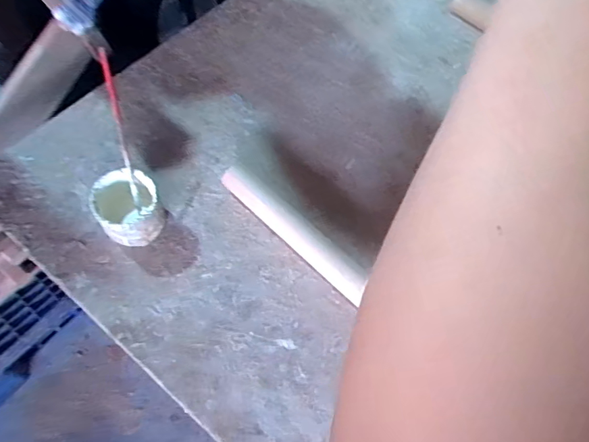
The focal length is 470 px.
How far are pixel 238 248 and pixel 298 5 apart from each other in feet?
1.827

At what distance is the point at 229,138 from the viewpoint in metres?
0.807

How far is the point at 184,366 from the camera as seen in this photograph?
0.630m

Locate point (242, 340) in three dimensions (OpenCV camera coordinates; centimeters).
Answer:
(-7.3, 16.6, 65.4)

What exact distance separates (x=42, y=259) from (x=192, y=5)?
1491mm

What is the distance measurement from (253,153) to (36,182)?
35.6 cm

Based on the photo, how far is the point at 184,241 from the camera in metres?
0.719

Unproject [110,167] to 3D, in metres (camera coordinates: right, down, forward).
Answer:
(-0.308, -0.090, 0.787)

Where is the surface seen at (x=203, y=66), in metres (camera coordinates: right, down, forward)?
(-0.171, -0.290, 0.885)

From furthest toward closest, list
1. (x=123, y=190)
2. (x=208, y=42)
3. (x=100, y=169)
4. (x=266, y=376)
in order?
(x=208, y=42)
(x=100, y=169)
(x=123, y=190)
(x=266, y=376)

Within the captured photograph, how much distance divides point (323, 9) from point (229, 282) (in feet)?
2.016

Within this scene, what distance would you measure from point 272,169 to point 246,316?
236 mm

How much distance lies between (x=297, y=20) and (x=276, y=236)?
48.4 centimetres

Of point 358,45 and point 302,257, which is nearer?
point 302,257

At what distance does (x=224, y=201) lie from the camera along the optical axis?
2.477 feet

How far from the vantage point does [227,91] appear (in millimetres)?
859

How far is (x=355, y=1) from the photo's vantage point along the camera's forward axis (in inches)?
39.02

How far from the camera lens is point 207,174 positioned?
0.771 meters

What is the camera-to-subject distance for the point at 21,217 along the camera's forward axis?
74.2cm

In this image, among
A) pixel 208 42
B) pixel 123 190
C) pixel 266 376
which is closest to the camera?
pixel 266 376

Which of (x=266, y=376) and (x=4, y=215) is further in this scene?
(x=4, y=215)

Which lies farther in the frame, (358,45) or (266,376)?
(358,45)

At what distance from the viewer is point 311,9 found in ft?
3.185
